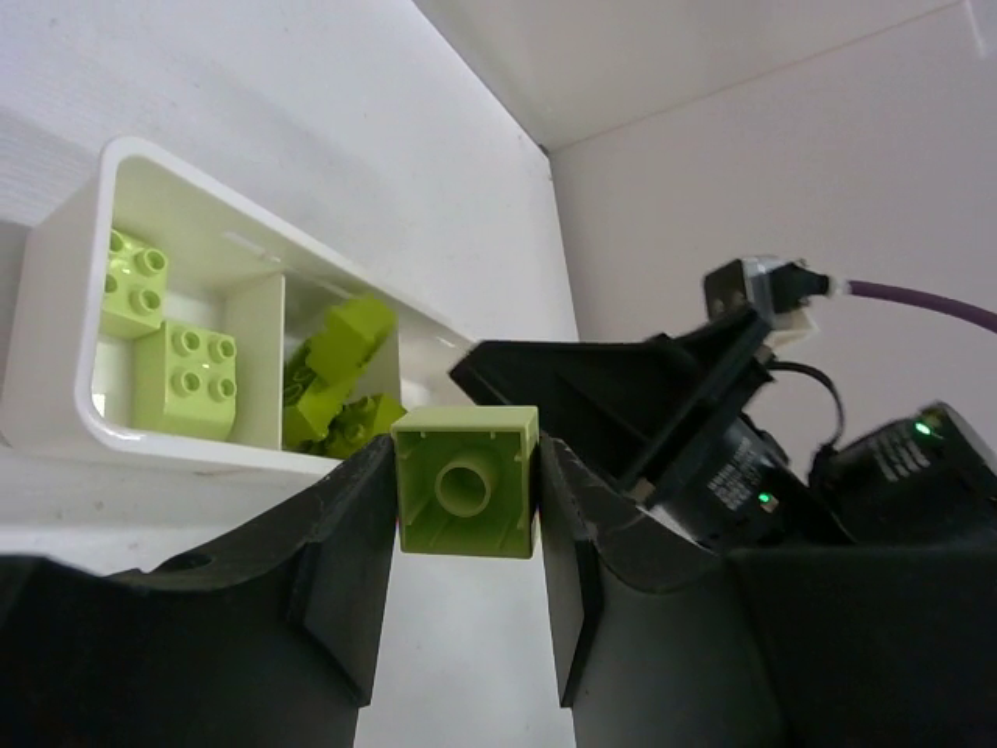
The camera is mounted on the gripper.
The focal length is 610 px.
**Question:** Is it true or false that the small green lego at [136, 265] lies on the side of the small green brick at [359, 326] opposite the left?
a) true b) false
**Answer:** b) false

**Question:** Suppose the small green lego at [136, 265] gets towed away from the small green brick at [359, 326]. Which side of the small green lego at [136, 265] is at the back, right or left?
a) left b) right
**Answer:** b) right

